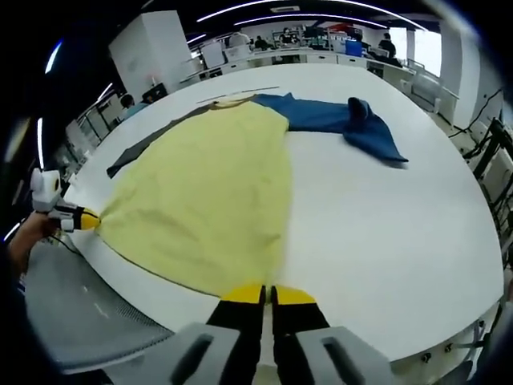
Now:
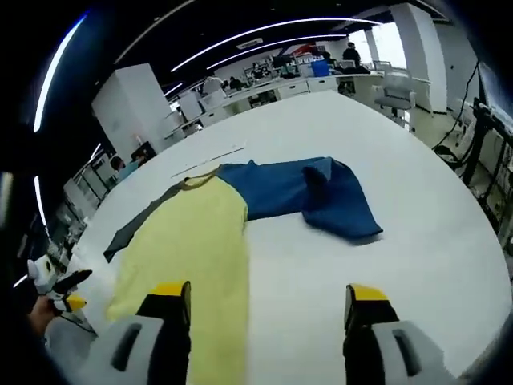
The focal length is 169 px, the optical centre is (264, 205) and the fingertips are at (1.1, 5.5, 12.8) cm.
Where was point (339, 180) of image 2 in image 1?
[372, 122]
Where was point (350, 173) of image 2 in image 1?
[381, 121]
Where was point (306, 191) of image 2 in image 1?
[347, 118]
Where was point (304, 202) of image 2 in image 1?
[345, 126]
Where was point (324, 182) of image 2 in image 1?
[363, 115]
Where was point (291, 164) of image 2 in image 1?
[329, 104]
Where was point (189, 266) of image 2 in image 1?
[219, 165]
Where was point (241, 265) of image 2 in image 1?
[283, 162]
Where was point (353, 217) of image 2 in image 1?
[385, 146]
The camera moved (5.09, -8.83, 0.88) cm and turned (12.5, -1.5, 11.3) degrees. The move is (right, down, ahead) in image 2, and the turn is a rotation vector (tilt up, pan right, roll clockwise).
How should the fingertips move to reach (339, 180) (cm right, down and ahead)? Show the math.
Match in image 1: (372, 122)
Lens distortion: too large to triangulate
Estimated depth ≈ 23.6 cm
Right of the camera ≈ 11.3 cm
Down from the camera ≈ -3.9 cm
Offset = (right, down, depth) − fingertips = (11.3, -3.9, 23.6) − (1.1, 5.5, 12.8) = (10.2, -9.4, 10.8) cm
Between the fingers? no
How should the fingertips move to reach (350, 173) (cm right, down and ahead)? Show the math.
Match in image 1: (381, 121)
Lens distortion: too large to triangulate
Estimated depth ≈ 23.8 cm
Right of the camera ≈ 13.5 cm
Down from the camera ≈ -5.1 cm
Offset = (right, down, depth) − fingertips = (13.5, -5.1, 23.8) − (1.1, 5.5, 12.8) = (12.4, -10.6, 11.0) cm
Between the fingers? no
